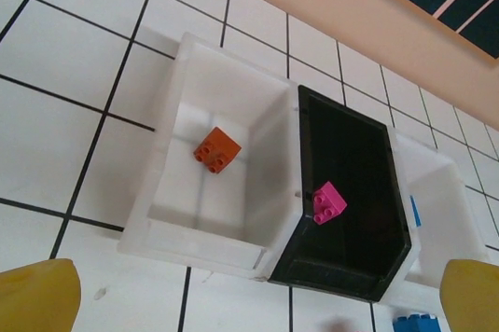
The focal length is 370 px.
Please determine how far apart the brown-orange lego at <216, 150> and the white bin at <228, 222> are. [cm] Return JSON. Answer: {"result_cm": 6.6}
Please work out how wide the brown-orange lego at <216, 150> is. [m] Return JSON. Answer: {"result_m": 0.032}
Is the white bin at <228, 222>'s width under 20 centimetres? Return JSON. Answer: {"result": true}
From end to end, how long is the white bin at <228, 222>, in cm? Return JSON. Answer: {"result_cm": 18.2}
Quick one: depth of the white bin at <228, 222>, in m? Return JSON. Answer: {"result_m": 0.336}
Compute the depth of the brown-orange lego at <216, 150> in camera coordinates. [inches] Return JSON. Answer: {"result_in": 13.3}
